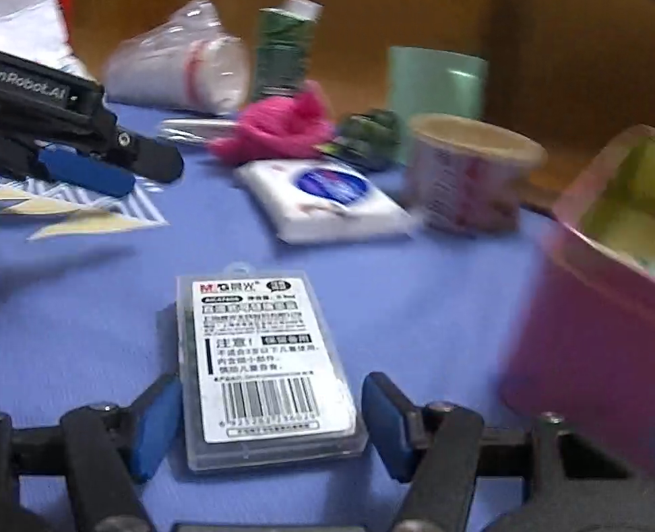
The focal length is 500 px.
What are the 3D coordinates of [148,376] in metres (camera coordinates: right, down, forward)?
(-0.061, 0.038, 0.162)

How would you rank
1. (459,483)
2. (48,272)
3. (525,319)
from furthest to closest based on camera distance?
(48,272) > (525,319) > (459,483)

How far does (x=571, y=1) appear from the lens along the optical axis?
397 millimetres

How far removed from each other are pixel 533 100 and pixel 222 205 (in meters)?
0.335

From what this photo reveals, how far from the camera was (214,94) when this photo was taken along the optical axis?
480mm

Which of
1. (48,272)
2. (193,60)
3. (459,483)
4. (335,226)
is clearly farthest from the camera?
(193,60)

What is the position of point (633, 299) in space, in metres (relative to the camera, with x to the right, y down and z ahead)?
(0.089, 0.009, 0.126)

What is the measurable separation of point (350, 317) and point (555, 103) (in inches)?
14.45

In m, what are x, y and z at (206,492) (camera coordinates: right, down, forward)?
(-0.031, 0.061, 0.122)

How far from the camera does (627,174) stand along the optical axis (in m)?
0.327

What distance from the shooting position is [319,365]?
139 mm

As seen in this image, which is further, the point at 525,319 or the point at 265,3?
the point at 265,3

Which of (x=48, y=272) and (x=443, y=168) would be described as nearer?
(x=48, y=272)

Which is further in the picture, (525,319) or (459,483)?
(525,319)

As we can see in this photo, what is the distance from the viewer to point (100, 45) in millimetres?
602

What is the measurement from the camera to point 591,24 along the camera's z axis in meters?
0.397

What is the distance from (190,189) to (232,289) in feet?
0.545

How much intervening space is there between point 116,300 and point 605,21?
0.480 metres

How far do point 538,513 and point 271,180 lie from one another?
25.4 centimetres

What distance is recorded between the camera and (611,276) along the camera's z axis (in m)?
0.130

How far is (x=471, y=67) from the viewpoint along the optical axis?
1.195 ft

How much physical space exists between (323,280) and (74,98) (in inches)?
5.11

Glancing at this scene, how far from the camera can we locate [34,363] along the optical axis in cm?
15.7
